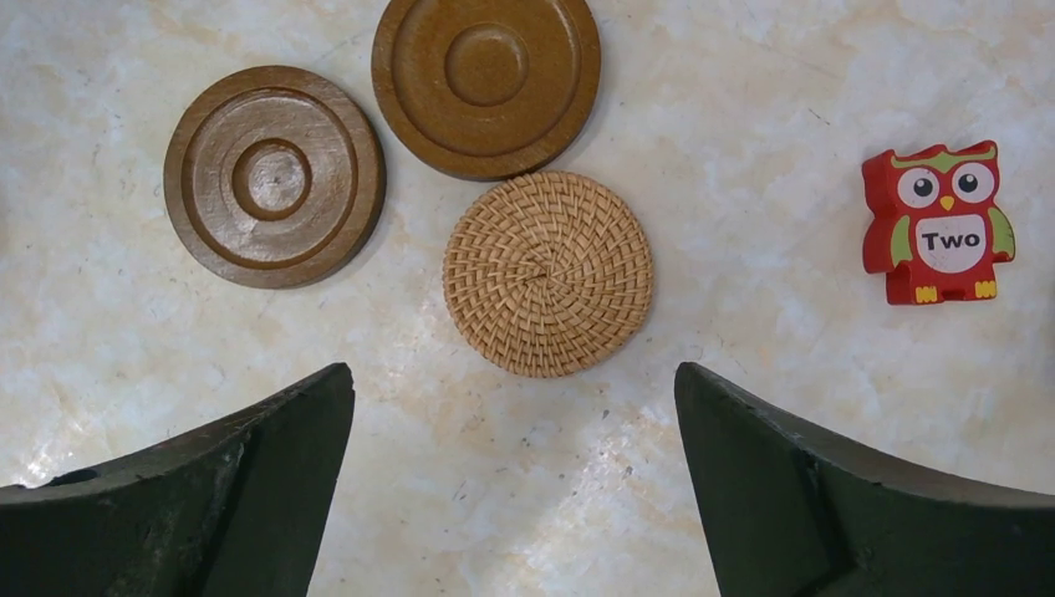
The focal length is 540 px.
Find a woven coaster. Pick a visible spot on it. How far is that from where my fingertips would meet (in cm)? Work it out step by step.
Where the fingertips would meet: pixel (513, 376), depth ≈ 14.9 cm
Woven coaster: pixel (549, 274), depth ≈ 25.7 cm
Ahead = object depth - fingertip depth = 25.7 - 14.9 = 10.8 cm
Right of the fingertips ≈ 1.4 cm
Down from the fingertips ≈ -3.4 cm
Straight-line distance = √(ahead² + right² + down²) = √(10.8² + 1.4² + (-3.4)²) = 11.4 cm
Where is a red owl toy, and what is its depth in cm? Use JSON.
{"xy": [939, 222], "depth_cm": 23.3}
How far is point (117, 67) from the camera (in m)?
0.278
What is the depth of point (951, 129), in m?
0.251
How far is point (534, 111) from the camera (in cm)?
25.6
